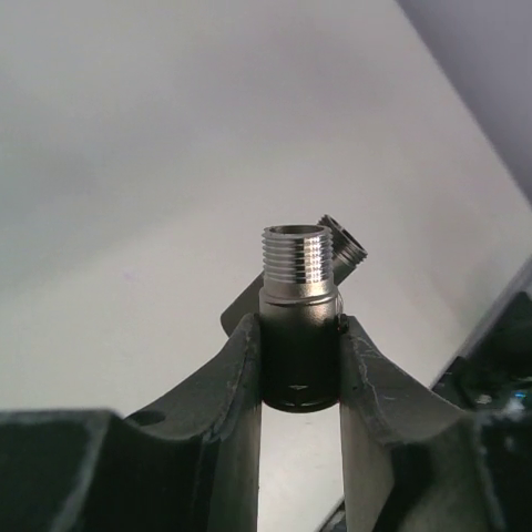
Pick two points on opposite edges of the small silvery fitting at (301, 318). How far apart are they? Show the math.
Physical size ~ 2.1 cm
Edges: (261, 318), (337, 318)
Size in the image = 337 - 261 = 76 px
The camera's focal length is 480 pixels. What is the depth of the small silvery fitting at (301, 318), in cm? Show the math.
Distance = focal length * physical size / size in the image = 480 * 2.1 / 76 = 13.3 cm
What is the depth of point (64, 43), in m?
0.41
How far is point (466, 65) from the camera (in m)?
0.74
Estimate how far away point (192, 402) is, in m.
0.08
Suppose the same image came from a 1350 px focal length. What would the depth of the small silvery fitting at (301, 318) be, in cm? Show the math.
Distance = focal length * physical size / size in the image = 1350 * 2.1 / 76 = 37.3 cm
